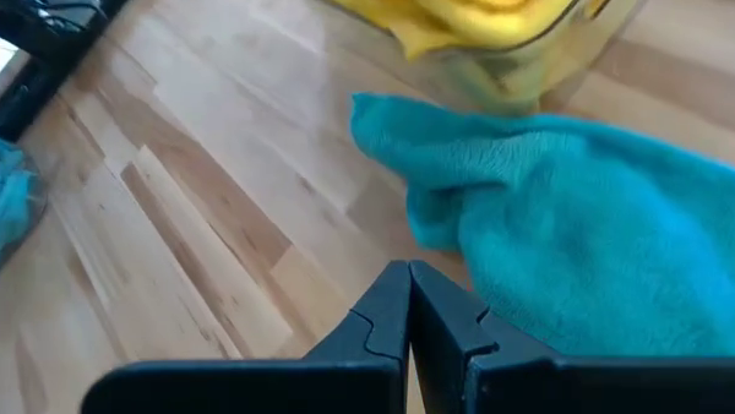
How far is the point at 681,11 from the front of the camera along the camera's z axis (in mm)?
245

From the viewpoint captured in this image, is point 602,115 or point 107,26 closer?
point 602,115

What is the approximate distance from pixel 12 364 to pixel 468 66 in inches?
20.29

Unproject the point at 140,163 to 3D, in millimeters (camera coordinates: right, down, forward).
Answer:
(-238, -46, 419)

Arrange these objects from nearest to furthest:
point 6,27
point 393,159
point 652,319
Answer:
point 652,319
point 393,159
point 6,27

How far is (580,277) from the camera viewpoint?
19.6cm

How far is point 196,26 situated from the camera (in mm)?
451

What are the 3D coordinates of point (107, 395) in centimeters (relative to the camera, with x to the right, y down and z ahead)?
(-2.3, 1.7, 3.5)

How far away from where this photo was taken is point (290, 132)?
1.138 feet

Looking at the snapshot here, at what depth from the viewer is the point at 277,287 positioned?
306 millimetres

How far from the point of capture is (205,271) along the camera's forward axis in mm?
340

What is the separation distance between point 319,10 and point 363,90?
0.363 feet

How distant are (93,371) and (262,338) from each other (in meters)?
0.186

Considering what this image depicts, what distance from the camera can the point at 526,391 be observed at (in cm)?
4.2

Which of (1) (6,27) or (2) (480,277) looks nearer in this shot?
(2) (480,277)

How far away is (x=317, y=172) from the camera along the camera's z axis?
0.323 m

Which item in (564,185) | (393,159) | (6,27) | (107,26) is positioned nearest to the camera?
(564,185)

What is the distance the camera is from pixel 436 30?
195 mm

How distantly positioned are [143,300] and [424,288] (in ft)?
1.159

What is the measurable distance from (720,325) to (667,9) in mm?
196

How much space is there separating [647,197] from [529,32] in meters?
0.112

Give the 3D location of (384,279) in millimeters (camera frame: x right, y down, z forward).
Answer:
(4, 17, 92)

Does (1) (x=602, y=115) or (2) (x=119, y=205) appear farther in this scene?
(2) (x=119, y=205)
